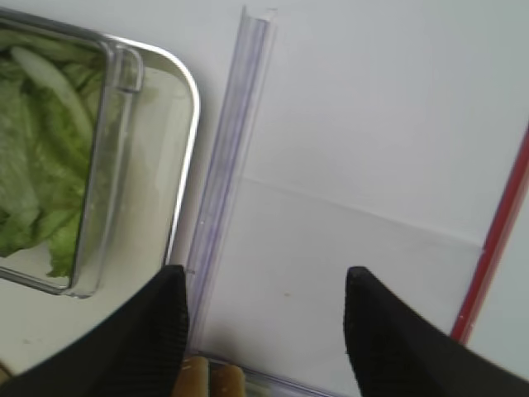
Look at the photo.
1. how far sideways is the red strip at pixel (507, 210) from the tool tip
right 14.3 cm
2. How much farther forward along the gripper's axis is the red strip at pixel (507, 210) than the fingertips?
approx. 11.8 cm
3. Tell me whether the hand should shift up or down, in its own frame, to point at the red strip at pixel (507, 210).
down
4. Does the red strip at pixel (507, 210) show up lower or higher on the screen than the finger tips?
higher
